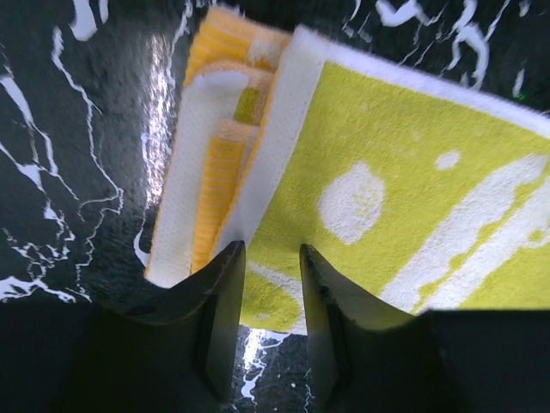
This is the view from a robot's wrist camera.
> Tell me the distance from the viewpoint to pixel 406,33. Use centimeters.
12.6 centimeters
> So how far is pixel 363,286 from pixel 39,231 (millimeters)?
157 millimeters
